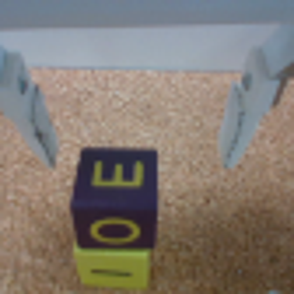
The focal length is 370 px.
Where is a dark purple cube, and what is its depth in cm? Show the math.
Position in the image: (117, 194)
Endpoints: (113, 148), (113, 246)
Size in pixels = 246 - 148 = 98 px
Physical size ≈ 4.3 cm
Depth = focal length * physical size / size in pixels = 370 * 4.3 / 98 = 16.2 cm
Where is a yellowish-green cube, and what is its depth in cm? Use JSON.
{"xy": [117, 267], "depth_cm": 17.7}
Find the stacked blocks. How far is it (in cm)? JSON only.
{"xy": [117, 218], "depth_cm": 15.1}
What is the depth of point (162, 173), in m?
0.249
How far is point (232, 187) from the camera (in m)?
0.242
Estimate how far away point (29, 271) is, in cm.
19.9
